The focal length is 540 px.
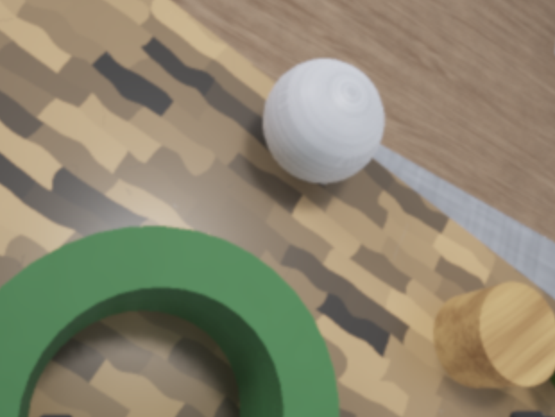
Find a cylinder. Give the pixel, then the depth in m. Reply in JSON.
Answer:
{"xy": [498, 337], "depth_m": 0.224}

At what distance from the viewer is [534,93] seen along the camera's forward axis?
5.430 feet

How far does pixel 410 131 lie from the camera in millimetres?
1426

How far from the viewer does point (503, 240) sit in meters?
0.287

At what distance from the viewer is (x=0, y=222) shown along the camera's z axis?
201 mm

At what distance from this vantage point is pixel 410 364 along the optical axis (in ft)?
0.794

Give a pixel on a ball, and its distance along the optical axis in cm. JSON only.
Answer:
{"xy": [323, 120], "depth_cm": 21.0}

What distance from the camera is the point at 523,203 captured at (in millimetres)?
1492

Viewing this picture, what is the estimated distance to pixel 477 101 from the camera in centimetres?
155.3

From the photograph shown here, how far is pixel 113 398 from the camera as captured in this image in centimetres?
19.4
